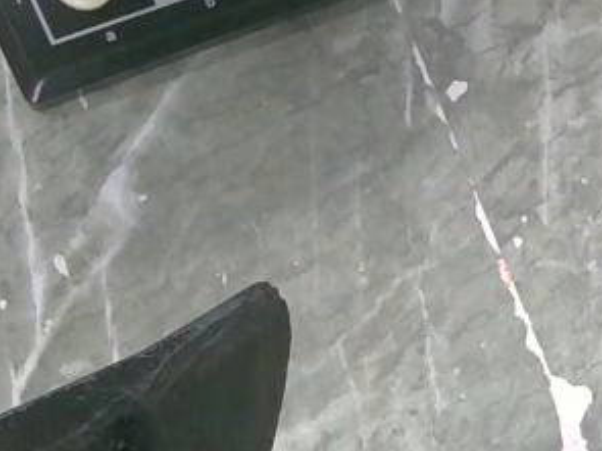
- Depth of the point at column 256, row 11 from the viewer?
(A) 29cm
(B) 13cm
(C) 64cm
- A
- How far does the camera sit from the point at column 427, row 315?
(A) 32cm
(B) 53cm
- A
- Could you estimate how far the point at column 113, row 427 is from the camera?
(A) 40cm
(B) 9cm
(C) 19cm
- B
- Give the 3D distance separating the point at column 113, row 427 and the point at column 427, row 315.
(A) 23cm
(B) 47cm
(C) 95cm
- A
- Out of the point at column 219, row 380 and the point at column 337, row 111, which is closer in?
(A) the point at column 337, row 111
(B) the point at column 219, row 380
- B
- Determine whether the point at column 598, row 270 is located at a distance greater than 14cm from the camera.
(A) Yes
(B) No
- A
